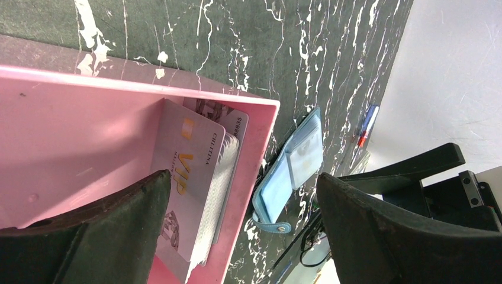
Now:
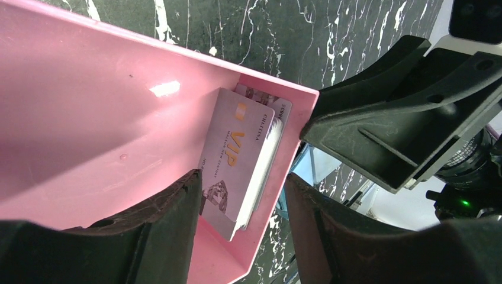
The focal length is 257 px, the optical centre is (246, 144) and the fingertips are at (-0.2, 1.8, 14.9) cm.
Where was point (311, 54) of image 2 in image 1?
[282, 55]
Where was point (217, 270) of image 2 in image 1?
out of view
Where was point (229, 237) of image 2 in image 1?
[184, 279]
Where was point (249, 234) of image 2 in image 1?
[210, 270]
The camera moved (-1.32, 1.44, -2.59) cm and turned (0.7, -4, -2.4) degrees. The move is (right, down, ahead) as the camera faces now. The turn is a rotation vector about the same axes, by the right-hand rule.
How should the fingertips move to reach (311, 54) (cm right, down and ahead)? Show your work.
Same point in image 1: (282, 55)
Lens distortion: small
With the camera's turn undone = (282, 55) rotated by (-0.7, 4, 2.4) degrees = (304, 59)
Disparity in x = 304 − 311 = -7 px, too small to triangulate
Estimated depth ≈ 26.8 cm
Right of the camera = (x − centre x) × depth ÷ focal length = (311 − 246) × 26.8 ÷ 257 = 6.8 cm
Down from the camera = (y − centre y) × depth ÷ focal length = (54 − 144) × 26.8 ÷ 257 = -9.4 cm
Offset = (right, down, depth) − fingertips = (6.8, -9.4, 26.8) − (-0.2, 1.8, 14.9) = (7.0, -11.2, 11.9) cm
If I closed now, would that point be between the fingertips? no
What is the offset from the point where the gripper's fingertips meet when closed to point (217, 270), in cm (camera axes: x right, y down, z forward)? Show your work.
Same point in image 1: out of view, so can't triangulate
Estimated depth ≈ 18.5 cm
Right of the camera = (x − centre x) × depth ÷ focal length = (217 − 246) × 18.5 ÷ 257 = -2.1 cm
Down from the camera = (y − centre y) × depth ÷ focal length = (270 − 144) × 18.5 ÷ 257 = 9.1 cm
Offset = (right, down, depth) − fingertips = (-2.1, 9.1, 18.5) − (-0.2, 1.8, 14.9) = (-1.9, 7.3, 3.6) cm
If I closed now, would that point be between the fingertips? no
